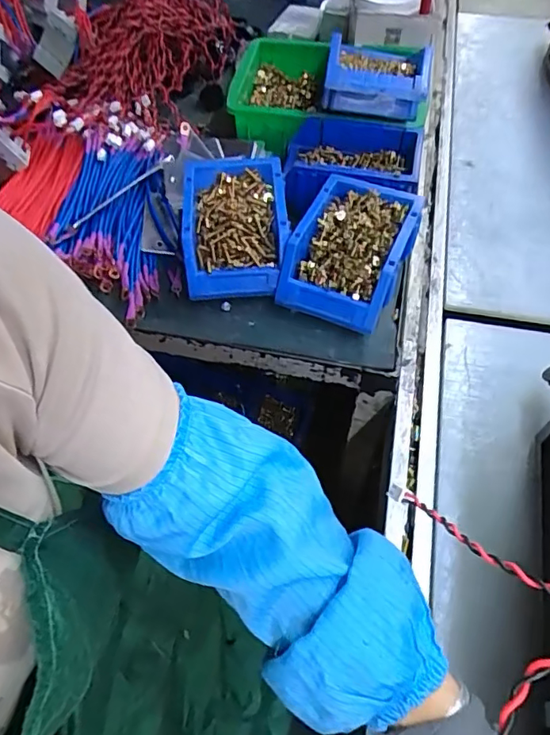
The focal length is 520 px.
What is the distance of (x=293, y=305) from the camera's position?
52.8 centimetres

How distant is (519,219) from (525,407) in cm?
26.0

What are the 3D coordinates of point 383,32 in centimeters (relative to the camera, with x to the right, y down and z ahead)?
(14.4, -44.2, 69.0)

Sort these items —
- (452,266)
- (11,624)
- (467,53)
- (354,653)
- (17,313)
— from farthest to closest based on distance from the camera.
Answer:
(467,53) > (452,266) > (354,653) > (11,624) > (17,313)

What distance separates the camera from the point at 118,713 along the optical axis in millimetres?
439

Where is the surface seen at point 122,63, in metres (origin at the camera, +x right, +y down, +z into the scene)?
(-0.191, -0.379, 0.654)

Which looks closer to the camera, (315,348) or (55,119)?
(315,348)

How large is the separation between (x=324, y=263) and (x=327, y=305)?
42 mm

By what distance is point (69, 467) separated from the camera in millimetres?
270

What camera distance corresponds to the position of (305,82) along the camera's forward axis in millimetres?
718

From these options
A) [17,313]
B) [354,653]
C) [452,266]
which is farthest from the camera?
[452,266]

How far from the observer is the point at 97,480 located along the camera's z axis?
27.5cm

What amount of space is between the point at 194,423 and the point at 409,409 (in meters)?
0.269

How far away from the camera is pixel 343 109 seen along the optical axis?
0.606 m

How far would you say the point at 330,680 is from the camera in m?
0.291

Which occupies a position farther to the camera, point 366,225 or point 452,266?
point 452,266

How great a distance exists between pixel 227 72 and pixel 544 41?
51.6 cm

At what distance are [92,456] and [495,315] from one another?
46.4cm

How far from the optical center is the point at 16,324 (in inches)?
8.37

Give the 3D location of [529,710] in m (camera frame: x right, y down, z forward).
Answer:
(0.193, 0.260, 0.396)

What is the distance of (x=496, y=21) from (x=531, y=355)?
65.9cm

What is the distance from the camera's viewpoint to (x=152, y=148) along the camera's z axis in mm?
650

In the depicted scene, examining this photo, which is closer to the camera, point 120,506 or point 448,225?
point 120,506
